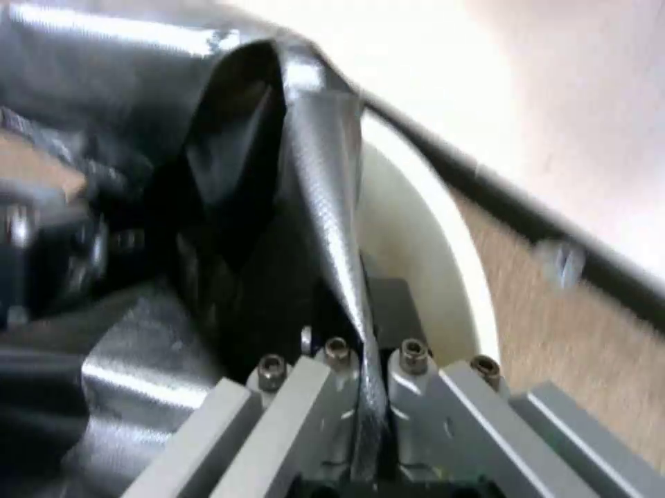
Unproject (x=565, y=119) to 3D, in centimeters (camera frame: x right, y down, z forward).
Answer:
(26.9, -11.3, 38.3)

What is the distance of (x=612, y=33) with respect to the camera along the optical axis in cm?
31.9

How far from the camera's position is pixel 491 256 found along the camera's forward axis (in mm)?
473

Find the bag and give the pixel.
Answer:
[325, 180]

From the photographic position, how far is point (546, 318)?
0.444 m

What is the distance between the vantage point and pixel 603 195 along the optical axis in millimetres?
400

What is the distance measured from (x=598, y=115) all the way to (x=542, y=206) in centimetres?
10.9

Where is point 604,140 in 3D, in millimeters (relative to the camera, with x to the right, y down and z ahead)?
(305, -92, 372)

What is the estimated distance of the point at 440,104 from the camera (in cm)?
46.5

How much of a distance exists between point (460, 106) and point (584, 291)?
25.3 cm

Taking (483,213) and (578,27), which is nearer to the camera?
(578,27)

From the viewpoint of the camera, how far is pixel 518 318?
0.445 meters

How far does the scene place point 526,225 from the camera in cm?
47.6

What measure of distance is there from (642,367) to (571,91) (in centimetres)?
28.1

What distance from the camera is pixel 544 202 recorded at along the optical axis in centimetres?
44.4

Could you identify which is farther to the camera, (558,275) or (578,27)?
(558,275)

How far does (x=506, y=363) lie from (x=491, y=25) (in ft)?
1.000
